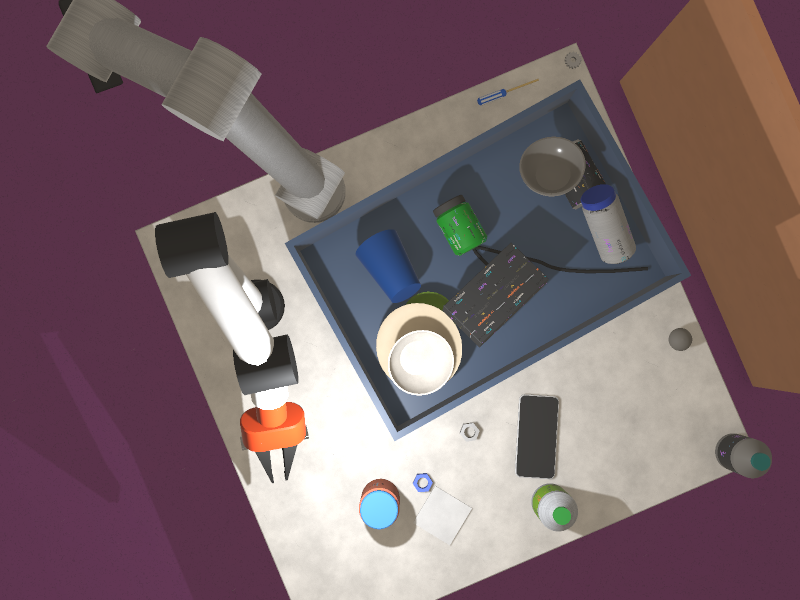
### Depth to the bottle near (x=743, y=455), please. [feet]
~6.1 feet

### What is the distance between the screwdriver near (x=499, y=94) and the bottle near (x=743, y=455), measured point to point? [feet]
~2.6 feet

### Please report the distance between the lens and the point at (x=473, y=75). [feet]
~9.2 feet

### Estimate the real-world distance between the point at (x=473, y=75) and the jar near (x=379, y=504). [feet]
~4.5 feet

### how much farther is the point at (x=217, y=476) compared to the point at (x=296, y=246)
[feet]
~2.9 feet

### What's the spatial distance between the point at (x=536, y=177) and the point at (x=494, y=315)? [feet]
~0.9 feet

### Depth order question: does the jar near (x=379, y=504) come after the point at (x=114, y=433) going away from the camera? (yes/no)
No

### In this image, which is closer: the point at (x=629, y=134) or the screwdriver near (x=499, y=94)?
The screwdriver near (x=499, y=94)

